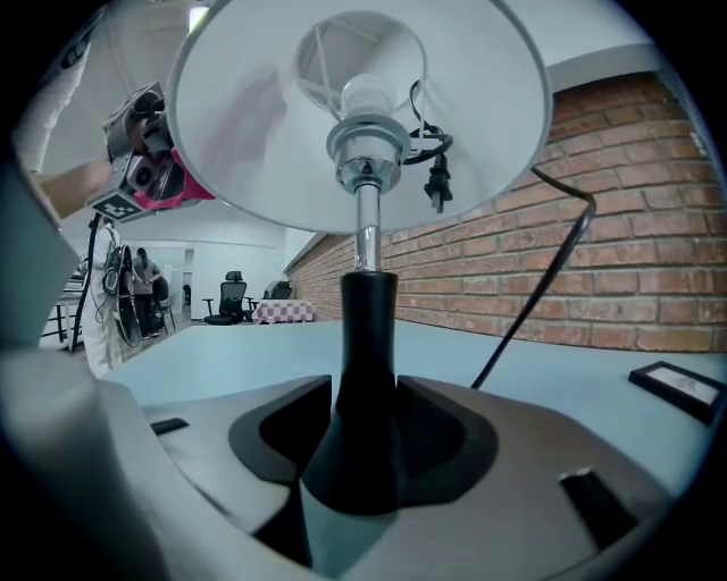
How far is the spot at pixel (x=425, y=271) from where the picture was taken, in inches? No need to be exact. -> 25
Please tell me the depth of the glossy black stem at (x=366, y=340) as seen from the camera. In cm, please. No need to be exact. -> 9
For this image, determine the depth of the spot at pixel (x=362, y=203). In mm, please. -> 94
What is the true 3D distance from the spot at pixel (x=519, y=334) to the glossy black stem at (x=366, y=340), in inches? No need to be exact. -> 19
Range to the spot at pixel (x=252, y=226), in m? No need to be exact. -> 4.10
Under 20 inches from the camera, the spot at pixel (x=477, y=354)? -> Yes
